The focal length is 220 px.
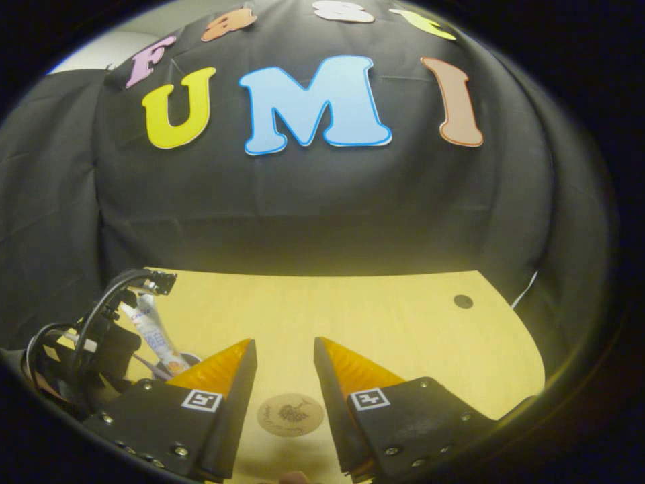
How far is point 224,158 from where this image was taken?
0.494 meters

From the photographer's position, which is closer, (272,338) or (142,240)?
(272,338)

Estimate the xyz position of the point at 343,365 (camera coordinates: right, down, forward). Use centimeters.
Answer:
(1.5, 7.9, 10.5)

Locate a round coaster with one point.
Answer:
(290, 415)

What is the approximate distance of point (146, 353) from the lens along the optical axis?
0.843 ft

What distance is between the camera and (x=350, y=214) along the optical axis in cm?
50.8

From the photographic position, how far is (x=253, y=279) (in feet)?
1.834

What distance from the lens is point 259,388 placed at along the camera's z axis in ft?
0.759

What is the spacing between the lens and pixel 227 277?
1.866ft

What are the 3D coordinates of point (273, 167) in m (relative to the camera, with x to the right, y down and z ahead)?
(-0.115, -0.208, 0.490)

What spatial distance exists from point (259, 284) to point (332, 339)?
10.82 inches

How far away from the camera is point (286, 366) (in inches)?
11.05

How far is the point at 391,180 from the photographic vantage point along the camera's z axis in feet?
1.492

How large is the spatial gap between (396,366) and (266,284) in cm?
39.0

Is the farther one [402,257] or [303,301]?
[402,257]

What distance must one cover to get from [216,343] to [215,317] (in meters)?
0.090

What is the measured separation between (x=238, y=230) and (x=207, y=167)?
228 millimetres

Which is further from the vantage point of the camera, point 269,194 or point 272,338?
point 269,194
